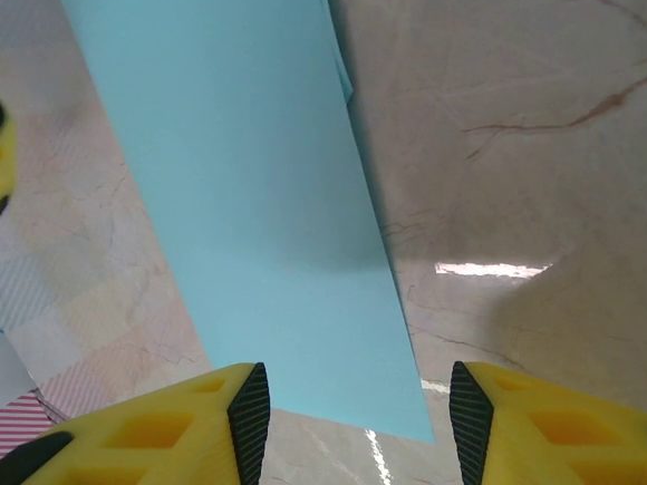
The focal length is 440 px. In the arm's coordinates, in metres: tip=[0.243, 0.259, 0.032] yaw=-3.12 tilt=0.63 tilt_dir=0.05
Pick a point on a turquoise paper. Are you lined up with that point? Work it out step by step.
Turquoise paper: pixel (206, 45)
Spot straight below the gripper: (411, 325)
Offset right in the image ≈ -0.062 m
Offset up in the image ≈ 0.063 m
Image right, in the arm's axes = (cos(yaw), sin(yaw)) = (cos(-3.12), sin(-3.12)) = (-1.000, -0.022)
Image up, in the arm's axes = (-sin(yaw), cos(yaw)) = (0.022, -1.000)
Move = offset right × image right + offset up × image up = -0.062 × (-1.000, -0.022) + 0.063 × (0.022, -1.000) = (0.063, -0.062) m
Goal = tip + move = (0.243, 0.259) + (0.063, -0.062) = (0.306, 0.197) m
Length of the move = √(0.063² + (-0.062)²) = 0.088 m
Lined up (within 0.02 m)? 0.088 ≥ 0.02, so no
